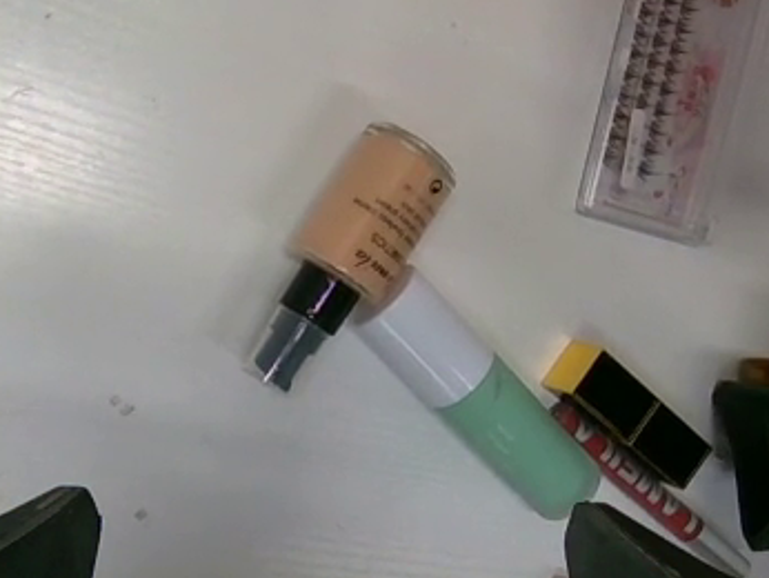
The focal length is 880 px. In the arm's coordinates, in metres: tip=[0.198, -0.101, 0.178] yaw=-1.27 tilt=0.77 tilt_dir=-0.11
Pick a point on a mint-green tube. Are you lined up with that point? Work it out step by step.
Mint-green tube: at (478, 414)
Where the gripper would land if it went straight down: (172, 376)
Error right in the picture ≈ 0.105 m
Error up in the picture ≈ -0.015 m
Picture right, in the arm's axes = (cos(yaw), sin(yaw)) = (cos(-1.27), sin(-1.27)) = (0.296, -0.955)
Picture up, in the arm's axes = (-sin(yaw), cos(yaw)) = (0.955, 0.296)
Move = error right × picture right + error up × picture up = 0.105 × (0.296, -0.955) + (-0.015) × (0.955, 0.296) = (0.017, -0.105) m
New position = tip + move = (0.198, -0.101) + (0.017, -0.105) = (0.215, -0.206) m
Length of the move = √(0.017² + (-0.105)²) = 0.106 m
Lined up (within 0.02 m)? 0.106 ≥ 0.02, so no
